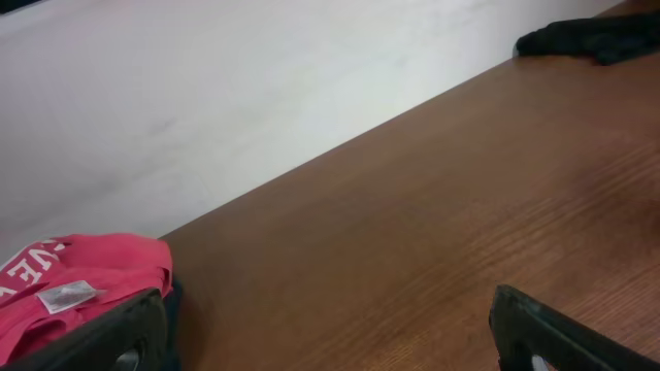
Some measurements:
Let me know the depth of point (56, 279). Answer in cm.
Its depth is about 29.4 cm.
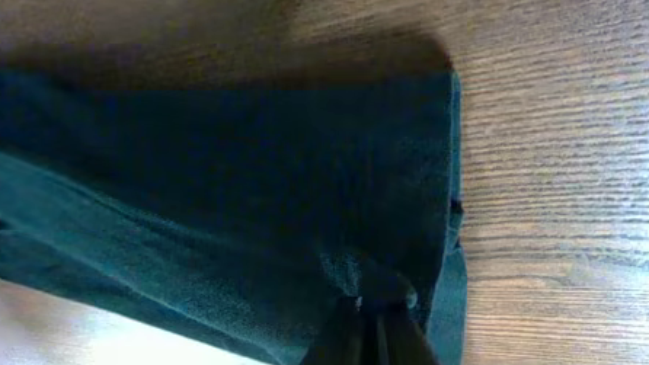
Let me know the depth of point (10, 170). Answer in cm.
Its depth is about 25.3 cm.
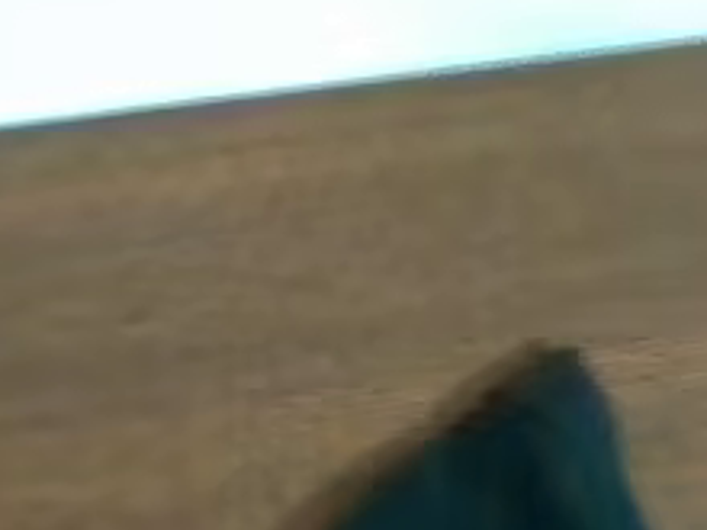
Let me know the depth of point (281, 220). Answer in cm.
Its depth is about 27.5 cm.
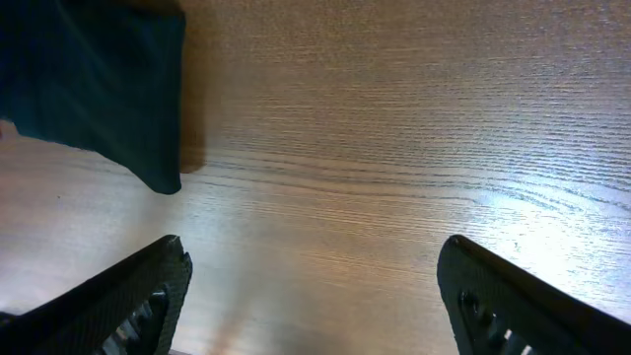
Let me know the depth of point (81, 212). Answer in cm.
Its depth is about 36.5 cm.
